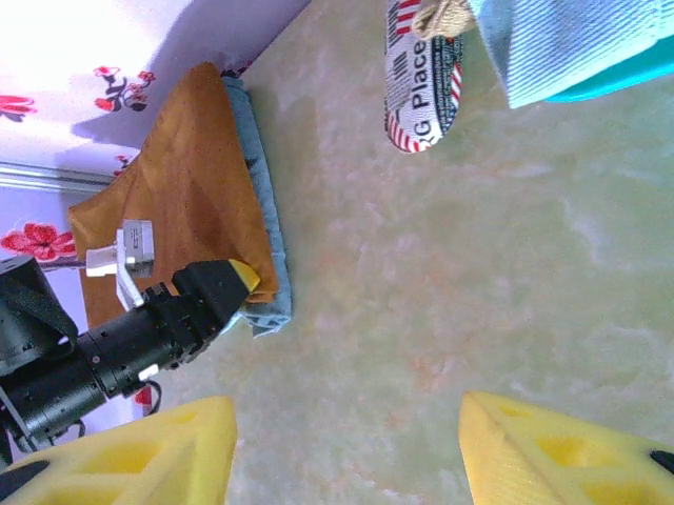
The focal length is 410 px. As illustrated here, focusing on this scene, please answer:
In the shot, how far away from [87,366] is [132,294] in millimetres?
69

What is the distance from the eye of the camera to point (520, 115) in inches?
9.66

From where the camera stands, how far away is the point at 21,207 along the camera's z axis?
0.702m

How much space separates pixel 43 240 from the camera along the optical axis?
2.341 feet

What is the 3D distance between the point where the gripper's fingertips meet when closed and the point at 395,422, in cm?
24.1

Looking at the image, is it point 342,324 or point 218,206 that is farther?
point 218,206

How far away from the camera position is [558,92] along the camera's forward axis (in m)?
0.130

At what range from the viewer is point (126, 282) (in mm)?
344

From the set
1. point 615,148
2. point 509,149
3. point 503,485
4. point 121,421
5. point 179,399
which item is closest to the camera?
point 503,485

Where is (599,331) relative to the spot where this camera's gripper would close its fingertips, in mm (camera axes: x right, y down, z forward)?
(135, 5, 121)

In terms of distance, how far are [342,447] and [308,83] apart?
1.109 feet

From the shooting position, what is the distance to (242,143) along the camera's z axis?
0.438 meters

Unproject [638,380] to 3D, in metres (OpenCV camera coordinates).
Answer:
(0.148, 0.063, 0.201)

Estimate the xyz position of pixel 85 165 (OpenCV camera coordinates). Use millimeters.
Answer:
(-449, -154, 717)

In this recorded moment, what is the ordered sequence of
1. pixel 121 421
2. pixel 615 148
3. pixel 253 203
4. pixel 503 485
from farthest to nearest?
1. pixel 121 421
2. pixel 253 203
3. pixel 615 148
4. pixel 503 485

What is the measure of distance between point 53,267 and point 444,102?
742 millimetres

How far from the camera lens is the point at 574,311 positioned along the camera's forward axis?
0.730 ft

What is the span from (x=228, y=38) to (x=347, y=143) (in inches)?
8.91

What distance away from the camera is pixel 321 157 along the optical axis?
0.380m

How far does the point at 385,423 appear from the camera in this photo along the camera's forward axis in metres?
0.318

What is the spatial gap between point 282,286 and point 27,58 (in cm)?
39.4

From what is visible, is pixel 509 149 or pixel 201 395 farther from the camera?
pixel 201 395

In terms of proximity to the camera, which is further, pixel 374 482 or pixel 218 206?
pixel 218 206

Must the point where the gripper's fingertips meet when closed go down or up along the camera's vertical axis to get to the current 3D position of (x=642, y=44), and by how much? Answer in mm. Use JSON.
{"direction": "up", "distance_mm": 92}

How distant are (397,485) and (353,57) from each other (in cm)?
35.0

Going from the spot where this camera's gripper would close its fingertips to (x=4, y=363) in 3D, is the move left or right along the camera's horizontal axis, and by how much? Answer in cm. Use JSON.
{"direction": "left", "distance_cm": 21.2}

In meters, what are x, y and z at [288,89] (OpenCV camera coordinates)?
(-0.054, -0.168, 0.421)
